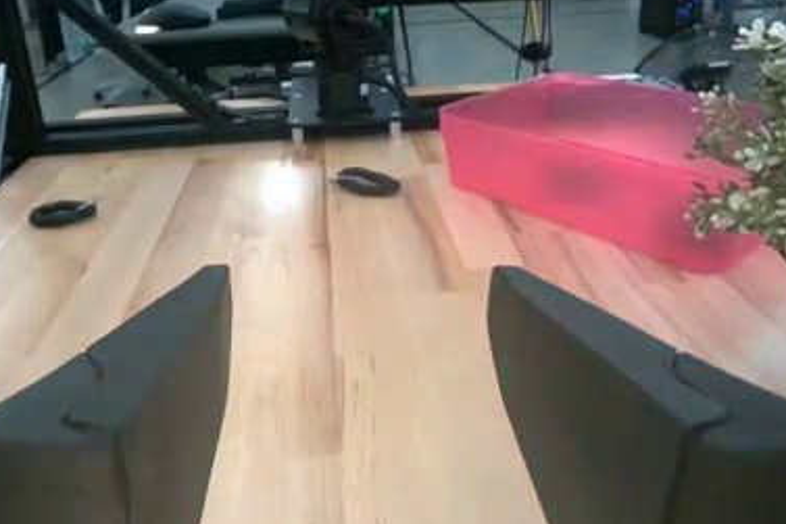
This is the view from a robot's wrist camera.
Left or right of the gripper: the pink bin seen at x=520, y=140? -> Right
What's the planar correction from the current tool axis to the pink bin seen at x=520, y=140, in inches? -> Right: 6.2 inches, down: 3.9 inches
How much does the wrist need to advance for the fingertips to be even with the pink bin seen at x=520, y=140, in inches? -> 15.9 inches
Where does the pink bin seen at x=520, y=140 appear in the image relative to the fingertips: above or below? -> Above
